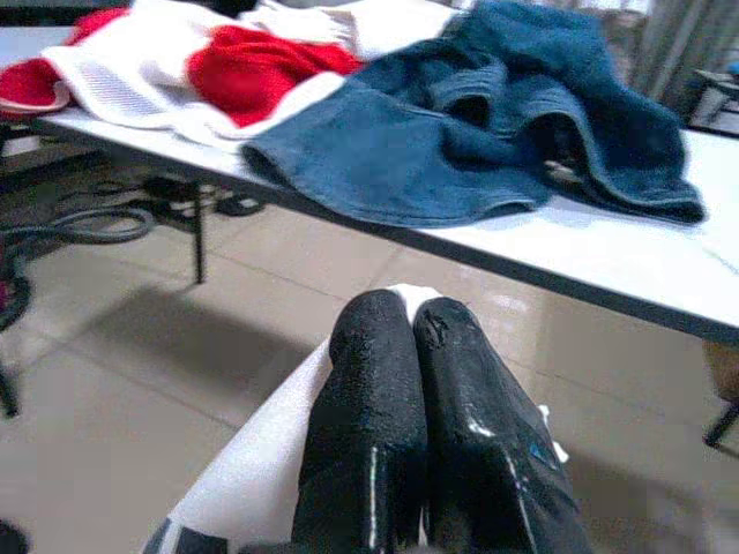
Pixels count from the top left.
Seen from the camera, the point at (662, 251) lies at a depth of 36.8 centimetres.
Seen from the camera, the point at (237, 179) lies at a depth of 38.2 centimetres.
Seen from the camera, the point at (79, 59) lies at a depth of 44.6 centimetres.
